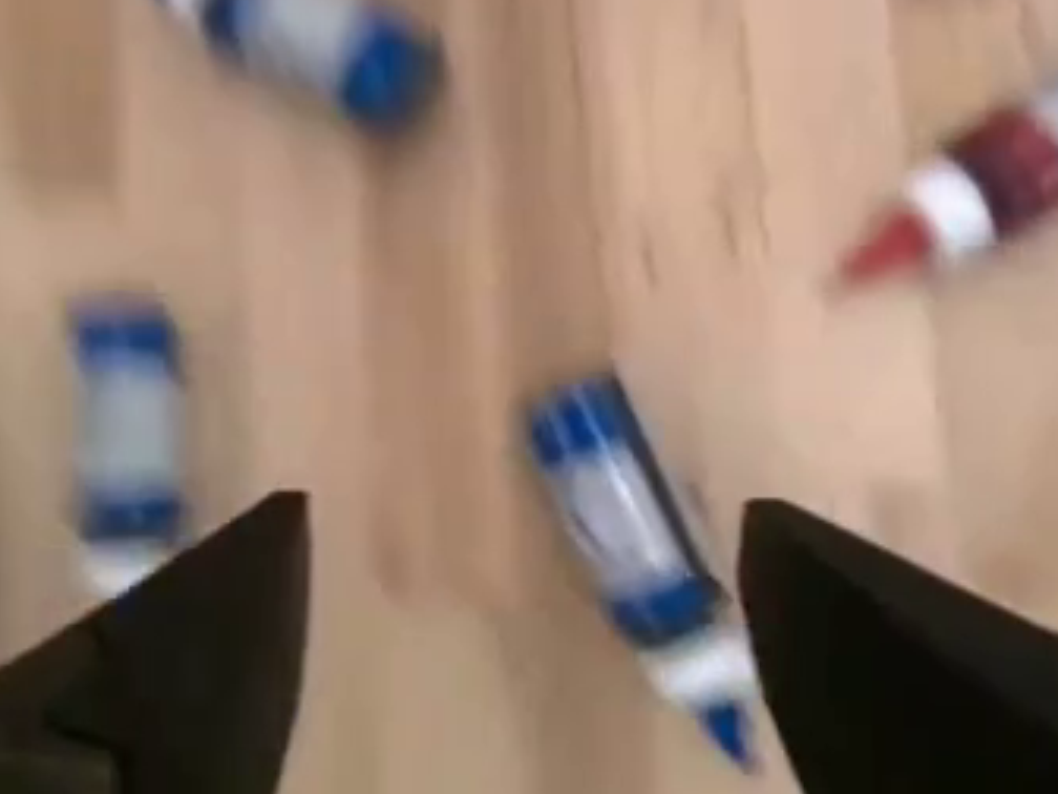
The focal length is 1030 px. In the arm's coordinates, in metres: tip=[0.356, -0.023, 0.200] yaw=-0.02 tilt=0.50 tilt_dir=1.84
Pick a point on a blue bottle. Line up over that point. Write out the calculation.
Blue bottle: pixel (590, 442)
Spot straight below the gripper: (572, 508)
Offset right in the picture ≈ 0.006 m
Offset up in the picture ≈ 0.019 m
Picture right, in the arm's axes = (cos(yaw), sin(yaw)) = (cos(-0.02), sin(-0.02)) = (1.000, -0.020)
Picture up, in the arm's axes = (-sin(yaw), cos(yaw)) = (0.020, 1.000)
Move = offset right · picture right + offset up · picture up = 0.006 · (1.000, -0.020) + 0.019 · (0.020, 1.000) = (0.006, 0.019) m
Target = tip + move = (0.356, -0.023) + (0.006, 0.019) = (0.362, -0.004) m
Length of the move = √(0.006² + 0.019²) = 0.01992 m
Lined up before the move (within 0.02 m)? 0.01992 < 0.02, so yes
